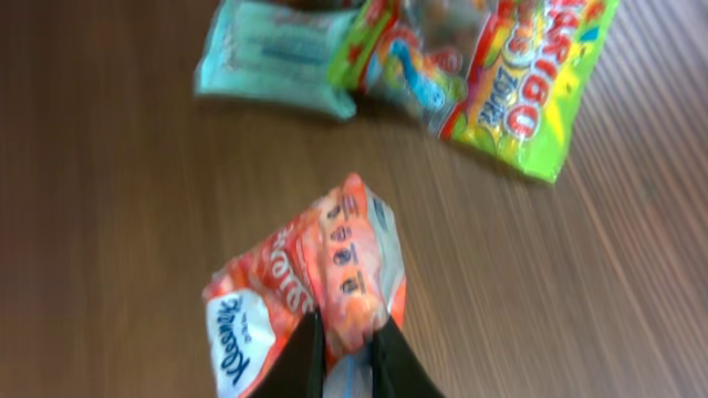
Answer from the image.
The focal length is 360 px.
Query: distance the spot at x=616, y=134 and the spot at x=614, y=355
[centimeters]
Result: 15
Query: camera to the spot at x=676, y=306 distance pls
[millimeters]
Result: 223
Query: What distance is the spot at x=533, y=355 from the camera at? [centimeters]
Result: 23
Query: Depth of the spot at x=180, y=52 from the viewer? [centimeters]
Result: 34
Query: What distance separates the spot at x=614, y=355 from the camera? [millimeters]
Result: 225
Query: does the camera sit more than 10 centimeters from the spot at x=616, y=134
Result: yes
